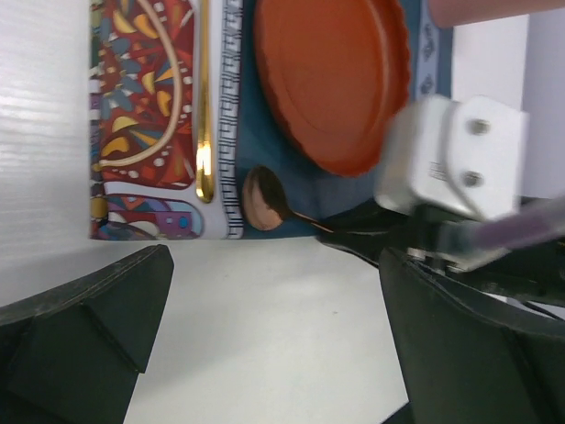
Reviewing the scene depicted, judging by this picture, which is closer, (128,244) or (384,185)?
(384,185)

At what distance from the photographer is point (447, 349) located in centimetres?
8.7

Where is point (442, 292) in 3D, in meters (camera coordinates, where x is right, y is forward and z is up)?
(0.042, 0.093, -0.021)

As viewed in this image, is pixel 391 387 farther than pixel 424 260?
Yes

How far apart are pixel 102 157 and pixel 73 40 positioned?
5.5 cm

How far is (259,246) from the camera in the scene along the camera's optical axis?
0.25 meters

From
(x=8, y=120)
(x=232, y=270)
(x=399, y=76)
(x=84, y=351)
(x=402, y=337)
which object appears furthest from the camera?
(x=399, y=76)

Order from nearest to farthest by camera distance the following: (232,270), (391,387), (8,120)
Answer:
(8,120)
(232,270)
(391,387)

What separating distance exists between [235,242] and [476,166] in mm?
154

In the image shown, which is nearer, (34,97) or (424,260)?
(424,260)

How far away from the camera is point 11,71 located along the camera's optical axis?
150mm

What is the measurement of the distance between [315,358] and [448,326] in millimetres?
235

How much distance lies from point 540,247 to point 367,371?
0.788 feet

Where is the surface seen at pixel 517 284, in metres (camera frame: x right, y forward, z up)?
(0.119, 0.178, -0.036)

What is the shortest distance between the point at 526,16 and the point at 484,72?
245 millimetres

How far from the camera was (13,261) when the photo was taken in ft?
0.51

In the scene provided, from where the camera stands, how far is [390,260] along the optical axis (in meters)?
0.14

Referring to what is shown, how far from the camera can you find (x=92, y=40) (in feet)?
0.55

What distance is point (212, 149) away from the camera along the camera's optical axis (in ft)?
0.69

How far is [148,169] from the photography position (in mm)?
180

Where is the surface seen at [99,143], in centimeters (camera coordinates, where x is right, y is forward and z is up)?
(-8.5, 16.6, 3.2)

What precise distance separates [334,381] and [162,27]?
30.4 cm

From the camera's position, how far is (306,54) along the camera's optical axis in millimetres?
262
